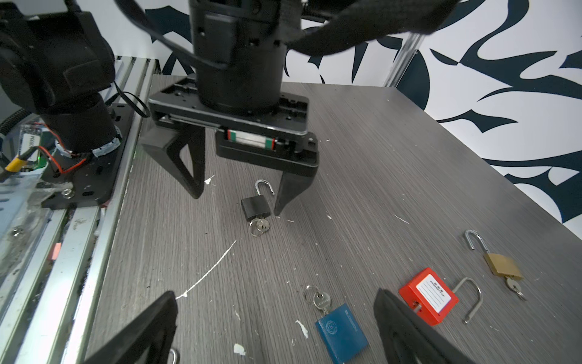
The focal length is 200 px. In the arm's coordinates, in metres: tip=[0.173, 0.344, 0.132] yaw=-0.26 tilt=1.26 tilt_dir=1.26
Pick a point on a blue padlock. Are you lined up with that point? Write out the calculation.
Blue padlock: pixel (341, 334)
Going straight down, the gripper lands at: (252, 349)
Offset right in the picture ≈ 0.080 m
Offset up in the picture ≈ 0.009 m
Picture right, in the arm's axes = (cos(yaw), sin(yaw)) = (cos(-0.26), sin(-0.26)) = (0.966, -0.257)
Picture up, in the arm's axes = (-sin(yaw), cos(yaw)) = (0.257, 0.966)
Move = offset right × picture right + offset up × picture up = 0.080 × (0.966, -0.257) + 0.009 × (0.257, 0.966) = (0.080, -0.012) m
Goal = tip + move = (0.173, 0.344) + (0.080, -0.012) = (0.253, 0.332) m
Length of the move = √(0.080² + (-0.012)²) = 0.081 m
Lined up (within 0.02 m)? 0.081 ≥ 0.02, so no
